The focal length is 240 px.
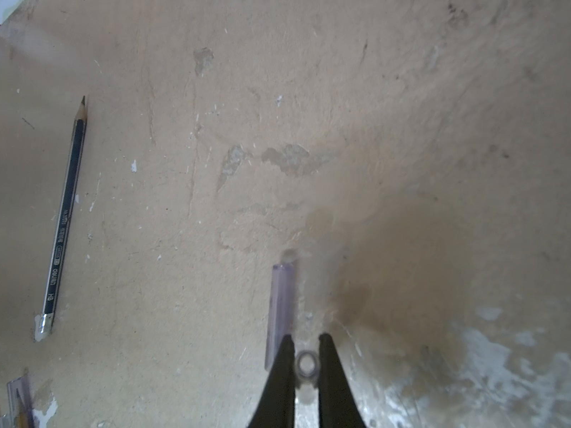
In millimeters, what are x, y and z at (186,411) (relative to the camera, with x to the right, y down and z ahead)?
(-58, 109, 147)

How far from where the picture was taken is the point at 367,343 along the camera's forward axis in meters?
0.105

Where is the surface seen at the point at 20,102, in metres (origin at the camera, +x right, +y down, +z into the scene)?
(-0.272, -0.108, 0.269)

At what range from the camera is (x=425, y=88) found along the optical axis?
101 millimetres

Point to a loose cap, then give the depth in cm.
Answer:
(280,311), 12.3 cm

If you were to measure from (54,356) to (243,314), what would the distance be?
190mm

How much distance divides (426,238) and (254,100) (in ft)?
0.369

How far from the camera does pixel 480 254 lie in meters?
0.088

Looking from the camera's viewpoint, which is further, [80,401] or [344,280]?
[80,401]

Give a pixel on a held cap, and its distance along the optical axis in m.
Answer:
(307, 363), 0.116 m

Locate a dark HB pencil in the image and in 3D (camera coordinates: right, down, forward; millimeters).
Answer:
(64, 229), at (-182, 12, 213)

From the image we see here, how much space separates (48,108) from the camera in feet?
0.795

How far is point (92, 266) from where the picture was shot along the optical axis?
196 mm

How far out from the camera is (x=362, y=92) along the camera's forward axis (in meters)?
0.113

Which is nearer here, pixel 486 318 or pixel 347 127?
pixel 486 318

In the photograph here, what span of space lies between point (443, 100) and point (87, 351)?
0.273m

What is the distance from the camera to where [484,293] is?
87mm

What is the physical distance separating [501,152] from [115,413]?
26.5 centimetres

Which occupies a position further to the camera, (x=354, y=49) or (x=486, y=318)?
(x=354, y=49)

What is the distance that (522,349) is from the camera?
0.267ft
